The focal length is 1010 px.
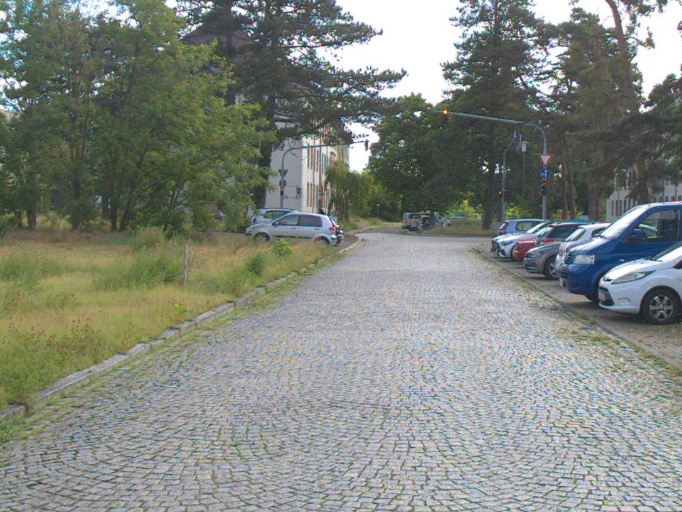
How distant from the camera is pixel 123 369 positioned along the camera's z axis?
10.9 meters

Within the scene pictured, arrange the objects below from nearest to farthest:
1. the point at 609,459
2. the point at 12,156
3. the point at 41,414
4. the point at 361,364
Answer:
the point at 609,459
the point at 41,414
the point at 361,364
the point at 12,156

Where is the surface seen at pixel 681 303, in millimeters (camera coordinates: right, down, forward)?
(5555, 755, 16191)

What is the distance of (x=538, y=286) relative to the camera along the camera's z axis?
25016 millimetres

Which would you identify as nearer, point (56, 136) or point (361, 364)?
point (361, 364)

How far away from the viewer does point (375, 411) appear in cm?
822

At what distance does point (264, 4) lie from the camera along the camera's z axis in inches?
2343

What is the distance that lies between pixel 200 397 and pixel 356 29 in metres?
57.6

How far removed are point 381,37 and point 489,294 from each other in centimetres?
4483

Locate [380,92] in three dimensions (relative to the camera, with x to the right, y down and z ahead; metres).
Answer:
(2.45, -9.66, 62.67)

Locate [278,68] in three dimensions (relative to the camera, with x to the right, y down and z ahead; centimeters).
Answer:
(-365, -1037, 5909)

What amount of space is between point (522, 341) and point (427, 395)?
4684mm

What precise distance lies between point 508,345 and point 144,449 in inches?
263

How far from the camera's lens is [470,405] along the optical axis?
8.44 meters

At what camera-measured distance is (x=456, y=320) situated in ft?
52.2

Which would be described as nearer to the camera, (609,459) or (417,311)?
(609,459)

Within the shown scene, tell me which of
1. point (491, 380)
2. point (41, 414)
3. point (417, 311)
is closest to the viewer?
point (41, 414)

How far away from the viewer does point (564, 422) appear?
7.77 metres

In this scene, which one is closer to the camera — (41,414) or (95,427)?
(95,427)

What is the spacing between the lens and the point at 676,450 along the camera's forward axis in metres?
6.91

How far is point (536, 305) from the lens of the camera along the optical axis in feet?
64.1

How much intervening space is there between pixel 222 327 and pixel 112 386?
17.3 feet

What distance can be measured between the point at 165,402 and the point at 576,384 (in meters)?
3.81
